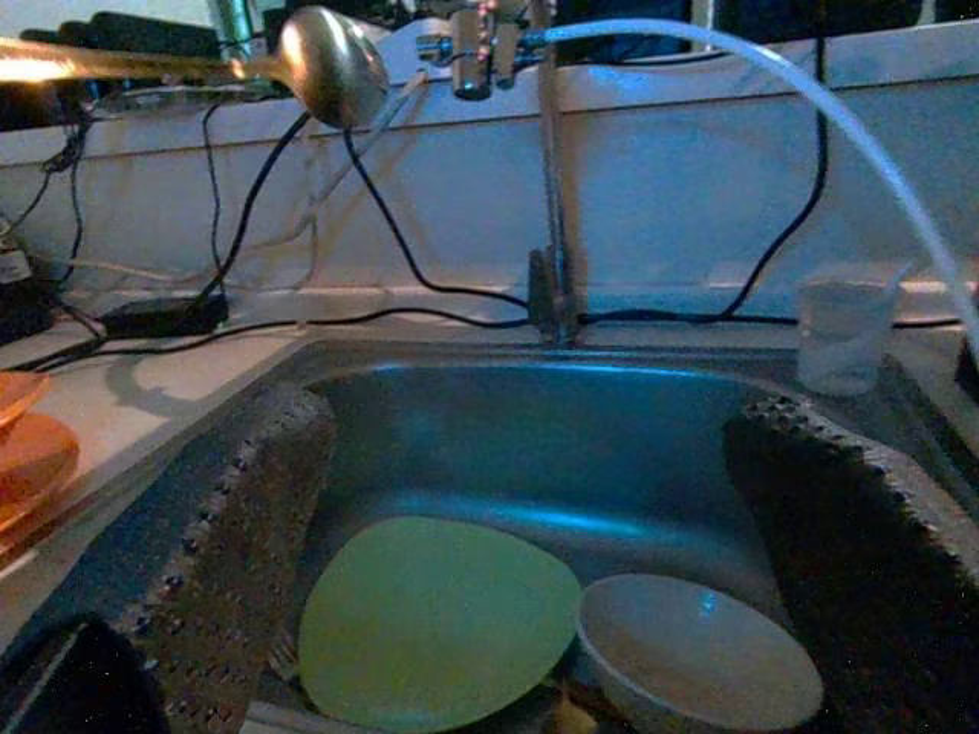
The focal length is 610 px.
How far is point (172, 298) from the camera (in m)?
0.718
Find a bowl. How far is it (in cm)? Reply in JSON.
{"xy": [696, 650], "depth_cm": 41.6}
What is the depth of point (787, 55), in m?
0.445
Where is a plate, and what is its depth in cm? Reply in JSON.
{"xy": [436, 620], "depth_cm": 48.0}
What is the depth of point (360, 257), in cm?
64.3
